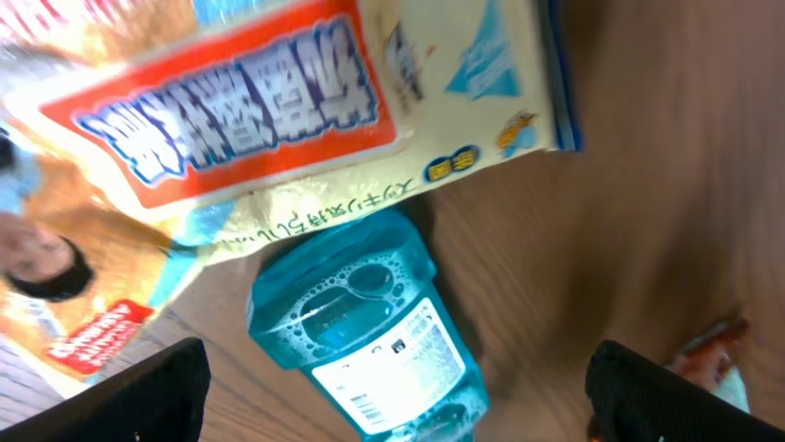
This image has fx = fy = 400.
Query: fingertips to the snack bag at column 209, row 147, forward component along the gripper's axis only?
Result: Roughly 3.9 cm.
Query: How far does the hand have to reach forward to get level with the bottle?
Result: Roughly 5.2 cm.
Query: Within 2 cm, is the end effector aimed at the bottle? Write 1 for yes and 0 for no.
Result: 0
